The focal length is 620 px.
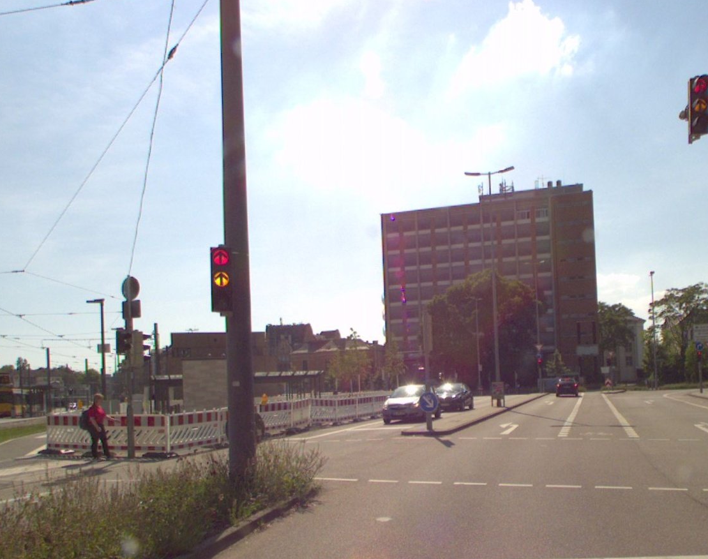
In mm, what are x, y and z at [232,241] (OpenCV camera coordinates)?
(-1535, -446, 8424)

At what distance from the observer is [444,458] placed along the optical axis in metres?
11.9

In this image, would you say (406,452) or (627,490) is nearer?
(627,490)

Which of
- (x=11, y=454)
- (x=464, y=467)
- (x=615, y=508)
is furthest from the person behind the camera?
(x=11, y=454)

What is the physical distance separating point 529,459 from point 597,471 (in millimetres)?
1862

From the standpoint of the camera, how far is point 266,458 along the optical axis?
26.2ft

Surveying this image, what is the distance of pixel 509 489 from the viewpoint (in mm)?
8204

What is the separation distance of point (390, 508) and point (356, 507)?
1.39ft

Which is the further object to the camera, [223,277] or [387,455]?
[387,455]

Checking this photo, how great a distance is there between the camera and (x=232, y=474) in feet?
24.7

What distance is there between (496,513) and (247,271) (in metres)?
4.42

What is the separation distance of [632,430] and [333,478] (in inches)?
433

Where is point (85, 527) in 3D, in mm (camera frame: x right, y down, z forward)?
(-1954, 1802, 4521)

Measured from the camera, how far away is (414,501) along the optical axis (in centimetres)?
755

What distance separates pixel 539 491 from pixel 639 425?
38.8 feet

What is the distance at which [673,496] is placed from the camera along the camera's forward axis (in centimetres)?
730

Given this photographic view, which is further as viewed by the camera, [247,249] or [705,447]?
[705,447]

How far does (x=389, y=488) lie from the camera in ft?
28.2

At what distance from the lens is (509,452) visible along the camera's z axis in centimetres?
1261

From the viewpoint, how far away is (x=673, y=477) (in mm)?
8755

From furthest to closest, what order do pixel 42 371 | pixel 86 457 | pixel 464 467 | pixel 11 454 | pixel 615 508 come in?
1. pixel 42 371
2. pixel 11 454
3. pixel 86 457
4. pixel 464 467
5. pixel 615 508

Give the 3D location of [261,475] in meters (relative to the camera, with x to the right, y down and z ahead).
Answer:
(-1.17, 2.49, 7.82)

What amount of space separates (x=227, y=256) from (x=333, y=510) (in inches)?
134
